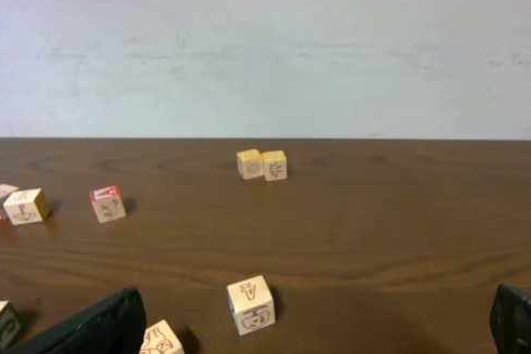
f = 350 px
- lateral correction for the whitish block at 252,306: Left
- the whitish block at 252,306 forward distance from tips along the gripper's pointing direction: 0.134 m
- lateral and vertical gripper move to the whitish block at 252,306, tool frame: 0.045 m to the left, 0.123 m down
